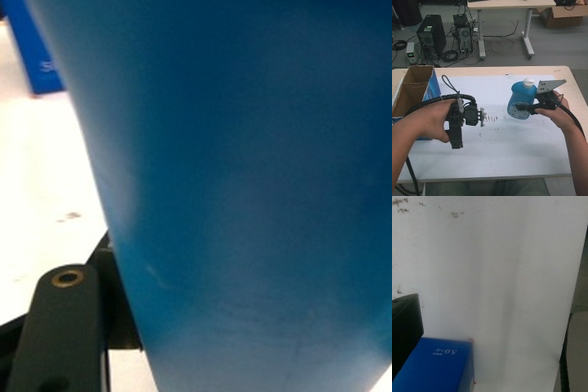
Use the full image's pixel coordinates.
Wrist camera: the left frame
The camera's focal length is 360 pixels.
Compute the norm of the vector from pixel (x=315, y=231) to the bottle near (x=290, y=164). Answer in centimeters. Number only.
1.2
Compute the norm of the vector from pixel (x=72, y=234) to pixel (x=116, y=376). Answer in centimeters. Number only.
10.8
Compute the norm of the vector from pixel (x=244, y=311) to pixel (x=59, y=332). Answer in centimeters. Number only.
3.2
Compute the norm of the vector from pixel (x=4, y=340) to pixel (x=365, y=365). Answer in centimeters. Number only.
7.3
